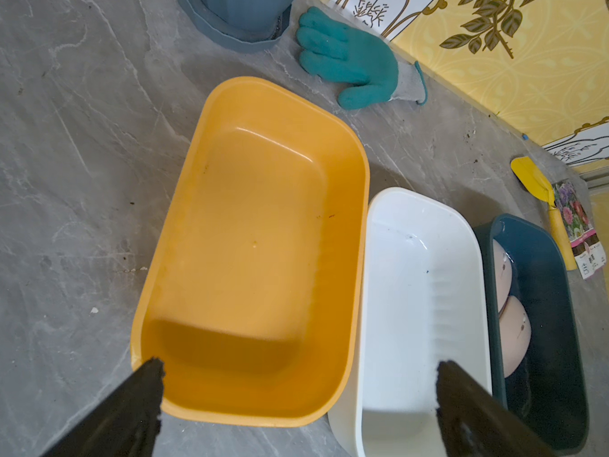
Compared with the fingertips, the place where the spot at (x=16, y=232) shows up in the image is higher.
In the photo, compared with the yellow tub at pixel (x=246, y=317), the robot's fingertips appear lower.
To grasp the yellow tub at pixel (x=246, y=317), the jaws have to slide left.
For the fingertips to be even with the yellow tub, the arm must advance 138 mm.
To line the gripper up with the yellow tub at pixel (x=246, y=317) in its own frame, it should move 44 mm to the left and 117 mm down.
